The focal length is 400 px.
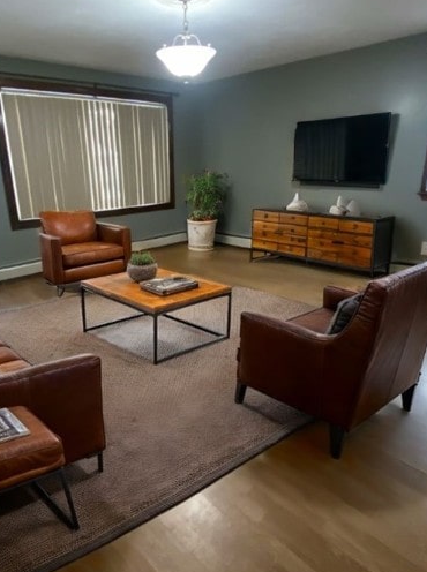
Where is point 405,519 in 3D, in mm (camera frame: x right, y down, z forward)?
(751, 922, 1657)

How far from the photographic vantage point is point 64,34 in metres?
3.62

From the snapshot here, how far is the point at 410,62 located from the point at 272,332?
3862 mm

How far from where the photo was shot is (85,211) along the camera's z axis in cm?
459

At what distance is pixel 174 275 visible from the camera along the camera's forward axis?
10.8ft

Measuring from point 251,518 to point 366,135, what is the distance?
4379 mm

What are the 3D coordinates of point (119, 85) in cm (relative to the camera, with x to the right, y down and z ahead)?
(-128, -270, 536)

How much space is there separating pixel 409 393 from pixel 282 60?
4339 millimetres

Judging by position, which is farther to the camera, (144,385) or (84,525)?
(144,385)

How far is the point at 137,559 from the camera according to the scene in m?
1.43

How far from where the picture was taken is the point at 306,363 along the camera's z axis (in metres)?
1.94

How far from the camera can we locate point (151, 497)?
1688 millimetres

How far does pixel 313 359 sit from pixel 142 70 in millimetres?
4789

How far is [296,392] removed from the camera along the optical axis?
6.64 feet

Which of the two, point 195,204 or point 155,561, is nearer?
point 155,561

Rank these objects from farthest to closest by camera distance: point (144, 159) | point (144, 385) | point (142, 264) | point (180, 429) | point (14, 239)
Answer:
point (144, 159) > point (14, 239) > point (142, 264) > point (144, 385) > point (180, 429)

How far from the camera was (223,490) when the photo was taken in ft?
5.74

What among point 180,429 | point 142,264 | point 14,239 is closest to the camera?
point 180,429

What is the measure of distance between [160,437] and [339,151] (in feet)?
13.7

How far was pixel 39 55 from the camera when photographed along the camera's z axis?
14.3 feet

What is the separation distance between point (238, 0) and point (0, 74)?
9.30 ft

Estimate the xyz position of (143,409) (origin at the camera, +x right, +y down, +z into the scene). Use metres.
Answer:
(-0.41, 0.71, 2.29)

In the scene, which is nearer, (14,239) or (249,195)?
(14,239)
